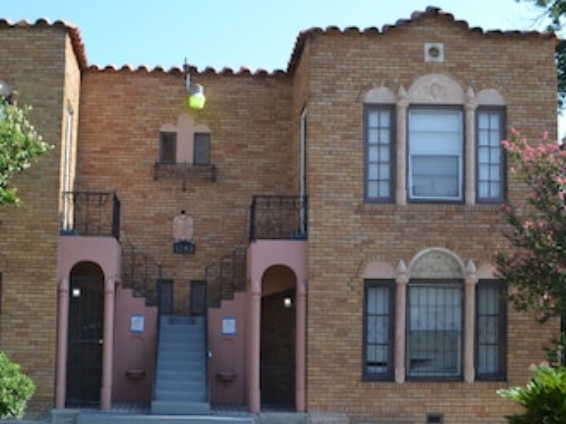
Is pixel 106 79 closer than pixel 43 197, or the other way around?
pixel 43 197

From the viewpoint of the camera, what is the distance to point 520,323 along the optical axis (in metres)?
15.0

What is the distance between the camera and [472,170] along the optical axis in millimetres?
15136

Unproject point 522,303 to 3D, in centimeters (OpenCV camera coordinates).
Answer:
(350, 136, 1312)

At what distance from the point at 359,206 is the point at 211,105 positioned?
13.1 feet

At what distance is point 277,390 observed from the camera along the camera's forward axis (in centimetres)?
1620

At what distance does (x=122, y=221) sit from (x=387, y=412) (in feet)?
20.0

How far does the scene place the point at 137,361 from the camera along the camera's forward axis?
15.2 m

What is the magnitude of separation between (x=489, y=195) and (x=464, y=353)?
2.72 meters

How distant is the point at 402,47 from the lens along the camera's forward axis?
15.3 m

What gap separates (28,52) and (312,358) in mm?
7054

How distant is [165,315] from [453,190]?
5.67m

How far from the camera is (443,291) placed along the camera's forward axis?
14.9m

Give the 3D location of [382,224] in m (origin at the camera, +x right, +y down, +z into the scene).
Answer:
(1.65, 0.23, 14.78)

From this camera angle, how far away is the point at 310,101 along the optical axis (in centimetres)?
1490

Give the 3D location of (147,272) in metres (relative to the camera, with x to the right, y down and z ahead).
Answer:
(-2.59, 1.16, 16.35)

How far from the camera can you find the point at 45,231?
46.0 ft

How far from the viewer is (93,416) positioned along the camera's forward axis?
13.2m

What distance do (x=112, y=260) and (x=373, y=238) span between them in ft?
14.5
